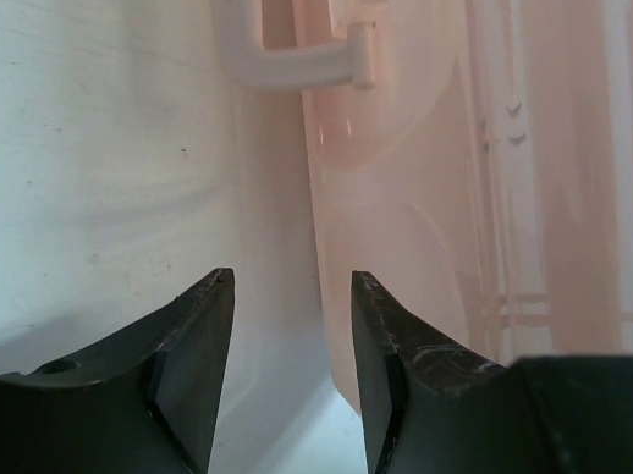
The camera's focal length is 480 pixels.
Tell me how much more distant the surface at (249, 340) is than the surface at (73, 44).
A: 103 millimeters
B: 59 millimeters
A
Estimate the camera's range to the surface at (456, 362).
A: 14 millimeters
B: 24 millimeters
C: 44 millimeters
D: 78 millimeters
D
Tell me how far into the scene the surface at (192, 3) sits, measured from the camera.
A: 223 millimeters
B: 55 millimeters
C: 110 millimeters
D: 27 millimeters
A
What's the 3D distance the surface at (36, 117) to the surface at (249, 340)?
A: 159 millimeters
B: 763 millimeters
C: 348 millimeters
A
